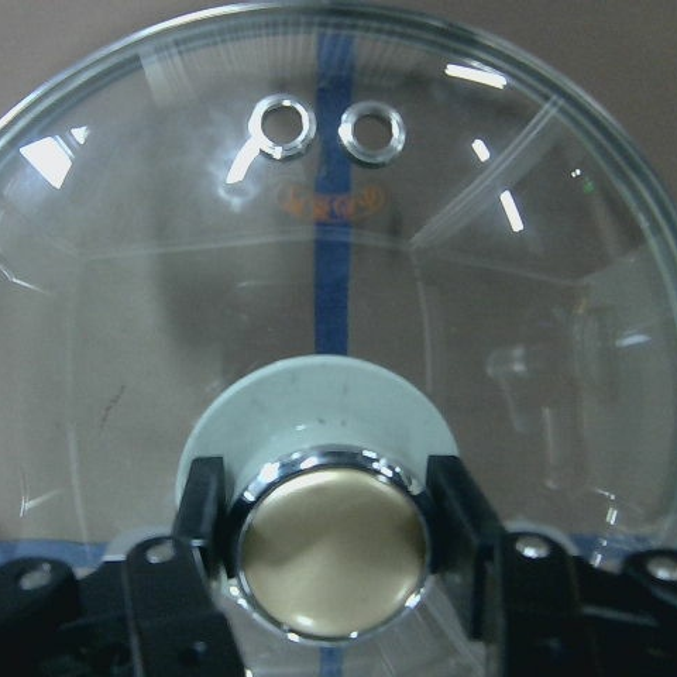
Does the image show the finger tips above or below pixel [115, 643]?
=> The finger tips appear above pixel [115, 643] in the image.
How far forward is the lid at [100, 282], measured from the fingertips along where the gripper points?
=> About 4.4 centimeters, forward only.
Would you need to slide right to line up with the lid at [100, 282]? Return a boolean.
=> False
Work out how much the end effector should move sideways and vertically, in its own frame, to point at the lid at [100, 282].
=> It's 6.5 centimeters left and 4.6 centimeters up.
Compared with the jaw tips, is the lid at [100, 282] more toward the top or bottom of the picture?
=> The lid at [100, 282] is nearer the top of the picture than the jaw tips.
